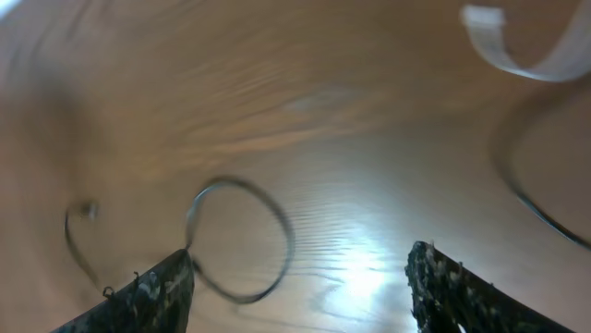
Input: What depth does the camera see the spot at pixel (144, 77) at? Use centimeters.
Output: 42.5 centimeters
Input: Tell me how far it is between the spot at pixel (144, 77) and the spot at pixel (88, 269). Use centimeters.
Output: 42.8 centimeters
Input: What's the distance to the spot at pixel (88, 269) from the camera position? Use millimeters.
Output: 598 millimeters
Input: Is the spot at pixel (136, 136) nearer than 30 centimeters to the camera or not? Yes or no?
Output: no
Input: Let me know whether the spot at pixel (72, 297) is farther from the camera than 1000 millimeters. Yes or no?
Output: no
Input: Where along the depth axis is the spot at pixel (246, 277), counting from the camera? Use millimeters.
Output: 435 millimeters
